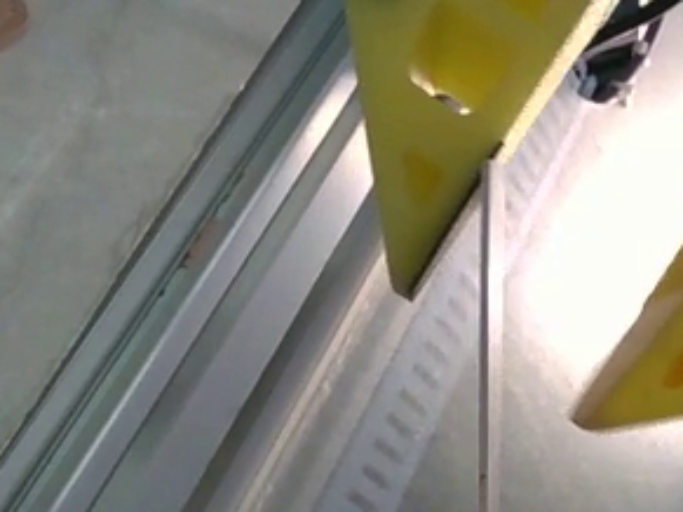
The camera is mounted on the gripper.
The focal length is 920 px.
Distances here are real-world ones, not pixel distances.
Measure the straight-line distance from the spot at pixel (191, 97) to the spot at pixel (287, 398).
~4.2 inches.
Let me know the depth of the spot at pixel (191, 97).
~11.5 inches.
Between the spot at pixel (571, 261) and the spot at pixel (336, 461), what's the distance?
~6.9 inches.
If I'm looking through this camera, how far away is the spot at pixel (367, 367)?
~13.9 inches.
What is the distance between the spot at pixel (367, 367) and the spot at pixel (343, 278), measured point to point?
~1.5 inches.
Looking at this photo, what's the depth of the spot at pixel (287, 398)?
~12.8 inches.
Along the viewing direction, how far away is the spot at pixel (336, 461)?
~13.6 inches.
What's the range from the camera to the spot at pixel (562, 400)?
~17.8 inches.
